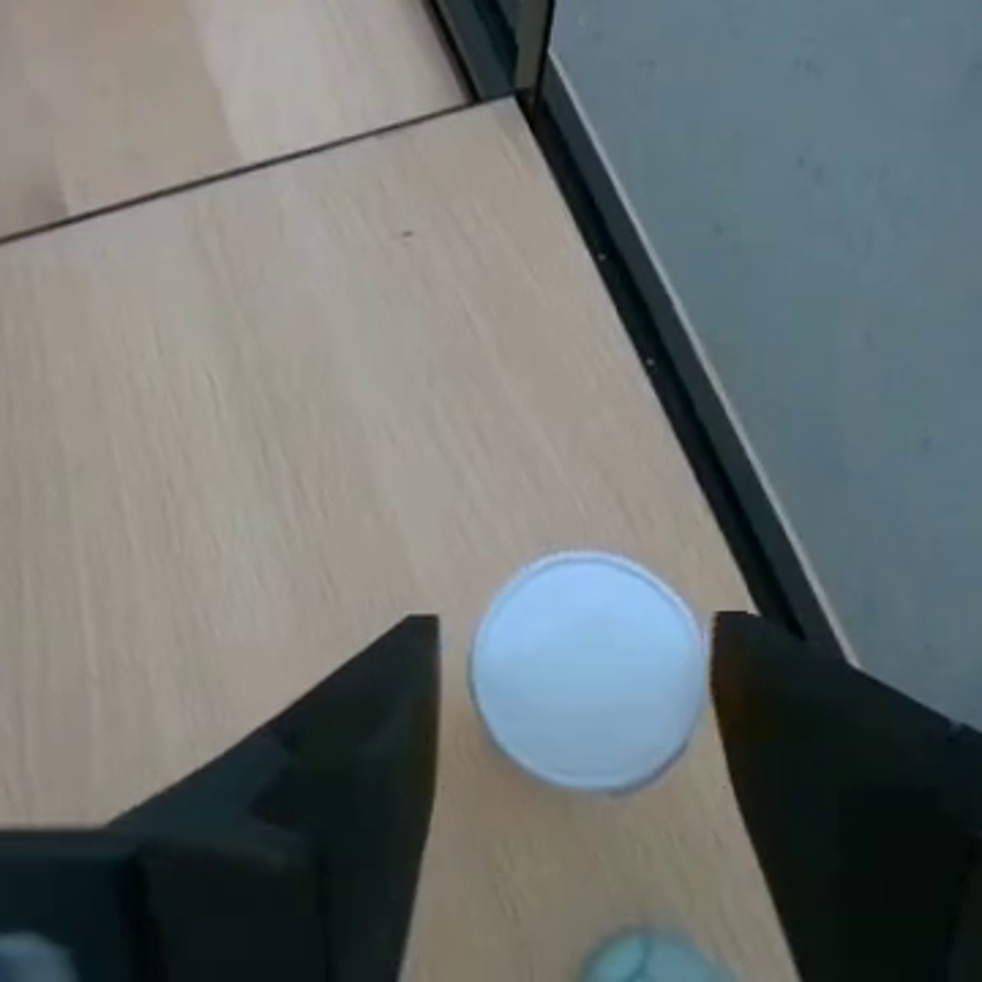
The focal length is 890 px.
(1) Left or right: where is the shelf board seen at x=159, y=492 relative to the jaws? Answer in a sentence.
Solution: I'd say left.
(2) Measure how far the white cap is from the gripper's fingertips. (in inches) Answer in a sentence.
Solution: I'd put it at 0.6 in.
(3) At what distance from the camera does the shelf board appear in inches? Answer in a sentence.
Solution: The camera is 6.4 in from the shelf board.
